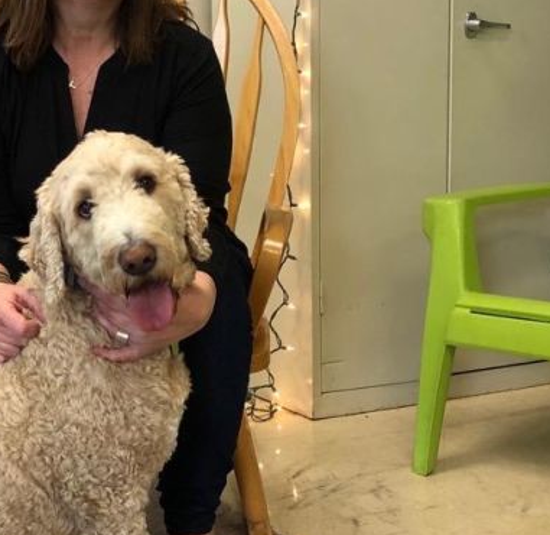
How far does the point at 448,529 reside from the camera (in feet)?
6.89

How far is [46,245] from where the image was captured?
1393mm

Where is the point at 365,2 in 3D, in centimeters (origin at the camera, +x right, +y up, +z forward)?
(23, 67, 268)

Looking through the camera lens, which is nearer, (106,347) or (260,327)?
(106,347)

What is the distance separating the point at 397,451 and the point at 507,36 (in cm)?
114

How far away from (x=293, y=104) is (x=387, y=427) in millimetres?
995

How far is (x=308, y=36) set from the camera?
2.63 m

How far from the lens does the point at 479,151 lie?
2.88m

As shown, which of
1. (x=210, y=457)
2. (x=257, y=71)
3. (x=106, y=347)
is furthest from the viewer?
(x=257, y=71)

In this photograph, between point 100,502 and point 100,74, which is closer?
point 100,502

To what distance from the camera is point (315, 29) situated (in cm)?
263

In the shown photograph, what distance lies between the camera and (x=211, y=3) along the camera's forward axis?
117 inches

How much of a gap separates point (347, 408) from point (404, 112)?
782 millimetres

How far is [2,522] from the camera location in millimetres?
1435

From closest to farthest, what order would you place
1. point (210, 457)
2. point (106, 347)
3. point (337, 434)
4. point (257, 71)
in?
point (106, 347), point (210, 457), point (257, 71), point (337, 434)

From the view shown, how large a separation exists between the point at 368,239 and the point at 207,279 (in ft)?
4.11

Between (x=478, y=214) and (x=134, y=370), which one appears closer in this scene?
(x=134, y=370)

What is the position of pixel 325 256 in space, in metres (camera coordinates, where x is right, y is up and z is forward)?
(0.13, 0.03, 2.72)

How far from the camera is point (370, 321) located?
2803mm

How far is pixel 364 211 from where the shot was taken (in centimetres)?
276

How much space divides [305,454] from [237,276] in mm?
862

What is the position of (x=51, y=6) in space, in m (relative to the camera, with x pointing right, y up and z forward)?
(-0.38, 0.44, 1.81)

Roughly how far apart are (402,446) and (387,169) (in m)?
0.70
